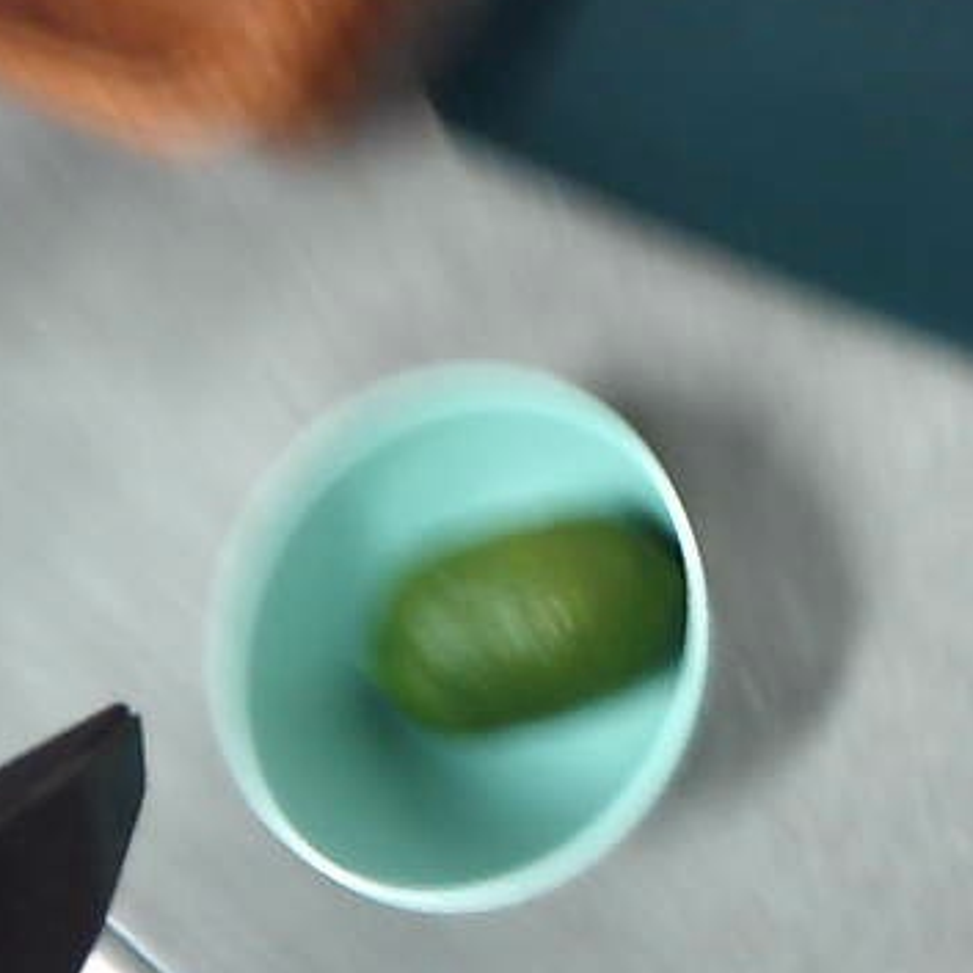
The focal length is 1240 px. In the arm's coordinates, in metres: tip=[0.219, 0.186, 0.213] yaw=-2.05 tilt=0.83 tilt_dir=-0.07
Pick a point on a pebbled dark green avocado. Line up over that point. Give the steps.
Pebbled dark green avocado: at (514, 627)
Spot straight below the gripper: (901, 848)
Offset right in the image ≈ -0.071 m
Offset up in the image ≈ 0.044 m
Image right, in the arm's axes = (cos(yaw), sin(yaw)) = (cos(-2.05), sin(-2.05)) = (-0.461, -0.887)
Image up, in the arm's axes = (-sin(yaw), cos(yaw)) = (0.887, -0.461)
Move = offset right × image right + offset up × image up = -0.071 × (-0.461, -0.887) + 0.044 × (0.887, -0.461) = (0.072, 0.043) m
Goal = tip + move = (0.219, 0.186) + (0.072, 0.043) = (0.291, 0.229) m
Length of the move = √(0.072² + 0.043²) = 0.084 m
Lined up to begin with (within 0.02 m)? 0.084 ≥ 0.02, so no
